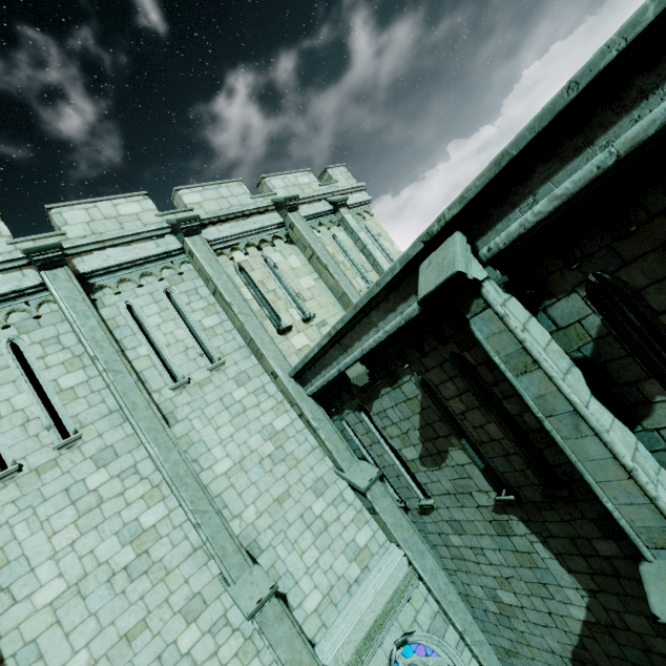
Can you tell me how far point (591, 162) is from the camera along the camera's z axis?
10.3ft

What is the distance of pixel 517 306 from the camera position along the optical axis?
4.22m

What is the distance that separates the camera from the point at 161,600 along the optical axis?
5.95 m

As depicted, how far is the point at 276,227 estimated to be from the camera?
11.4 meters

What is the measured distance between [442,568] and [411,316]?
6.43 metres

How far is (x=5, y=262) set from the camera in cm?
713

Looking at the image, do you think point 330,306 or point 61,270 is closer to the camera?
point 61,270

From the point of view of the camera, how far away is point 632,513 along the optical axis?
397 centimetres

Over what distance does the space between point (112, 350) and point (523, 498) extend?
27.2 feet

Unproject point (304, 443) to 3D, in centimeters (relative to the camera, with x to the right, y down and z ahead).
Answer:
(-73, 276, 841)

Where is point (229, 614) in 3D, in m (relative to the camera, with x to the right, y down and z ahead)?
(-1.92, 5.19, 6.22)

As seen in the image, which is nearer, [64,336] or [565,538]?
[565,538]

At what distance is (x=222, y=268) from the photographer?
918cm

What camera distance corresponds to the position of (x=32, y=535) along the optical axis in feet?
18.8

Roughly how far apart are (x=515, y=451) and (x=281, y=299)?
24.0 ft

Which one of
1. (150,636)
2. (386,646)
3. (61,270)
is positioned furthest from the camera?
(61,270)

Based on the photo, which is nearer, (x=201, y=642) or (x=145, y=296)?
(x=201, y=642)

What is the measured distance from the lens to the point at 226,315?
9241mm

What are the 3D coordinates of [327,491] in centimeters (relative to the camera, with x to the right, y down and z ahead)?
(-14, 378, 805)

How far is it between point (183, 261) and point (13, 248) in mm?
3479

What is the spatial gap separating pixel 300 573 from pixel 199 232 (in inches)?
340

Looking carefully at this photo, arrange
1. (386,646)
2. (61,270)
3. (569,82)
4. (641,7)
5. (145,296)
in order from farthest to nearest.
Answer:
1. (145,296)
2. (61,270)
3. (386,646)
4. (569,82)
5. (641,7)

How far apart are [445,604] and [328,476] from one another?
3761 millimetres
